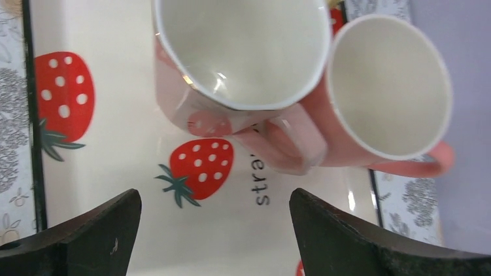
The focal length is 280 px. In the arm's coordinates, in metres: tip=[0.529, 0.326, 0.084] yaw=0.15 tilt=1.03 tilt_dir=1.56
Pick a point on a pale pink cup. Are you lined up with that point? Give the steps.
Pale pink cup: pixel (378, 104)
Where the gripper would land if lowered straight down: (192, 195)
Error right in the picture ~ 0.118 m
Error up in the picture ~ 0.062 m
Picture right, in the arm's axes = (cos(yaw), sin(yaw)) = (cos(0.15), sin(0.15)) = (0.989, 0.149)
Picture up, in the arm's axes = (-sin(yaw), cos(yaw)) = (-0.149, 0.989)
Move = error right * picture right + error up * picture up = 0.118 * (0.989, 0.149) + 0.062 * (-0.149, 0.989) = (0.107, 0.079) m
Target = tip + move = (0.529, 0.326) + (0.107, 0.079) = (0.636, 0.405) m
Length of the move = sqrt(0.107**2 + 0.079**2) = 0.133 m
Lined up (within 0.02 m)? 0.133 >= 0.02, so no
